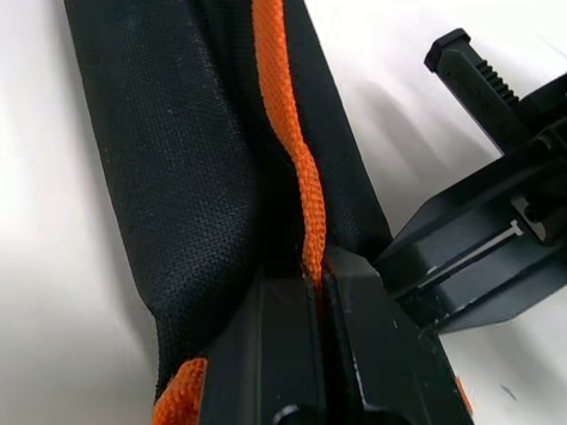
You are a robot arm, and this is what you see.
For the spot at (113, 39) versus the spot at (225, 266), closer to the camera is the spot at (225, 266).
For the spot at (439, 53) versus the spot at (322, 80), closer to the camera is the spot at (322, 80).
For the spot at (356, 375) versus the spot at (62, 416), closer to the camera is the spot at (356, 375).
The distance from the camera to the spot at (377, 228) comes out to 118 mm.
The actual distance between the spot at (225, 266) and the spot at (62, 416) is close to 46 mm.
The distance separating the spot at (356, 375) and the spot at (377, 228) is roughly 62 mm.
